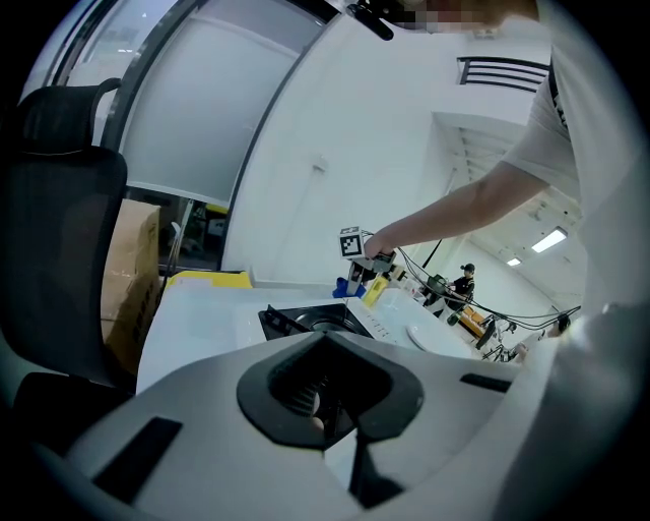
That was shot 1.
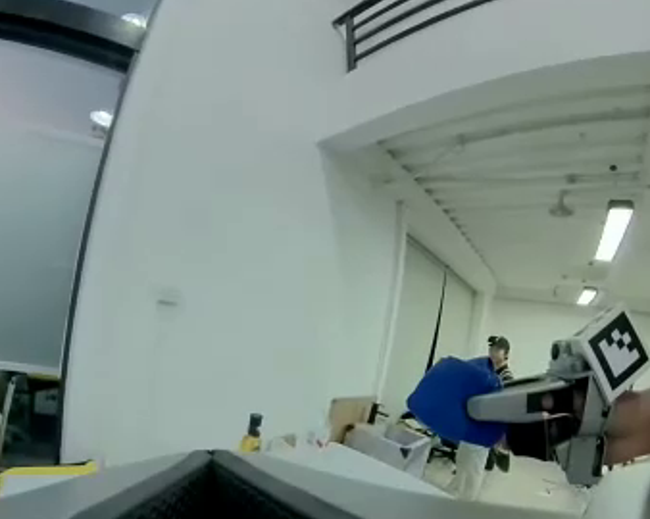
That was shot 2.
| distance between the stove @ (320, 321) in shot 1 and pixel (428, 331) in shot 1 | 59.2 cm |
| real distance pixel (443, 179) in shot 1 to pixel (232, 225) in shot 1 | 252.4 cm |
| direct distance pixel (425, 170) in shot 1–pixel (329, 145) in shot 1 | 123.7 cm |
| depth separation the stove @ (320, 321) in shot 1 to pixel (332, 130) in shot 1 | 46.8 cm |
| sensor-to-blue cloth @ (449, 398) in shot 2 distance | 31.0 cm |
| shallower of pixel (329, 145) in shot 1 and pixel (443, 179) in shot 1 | pixel (329, 145) in shot 1 |
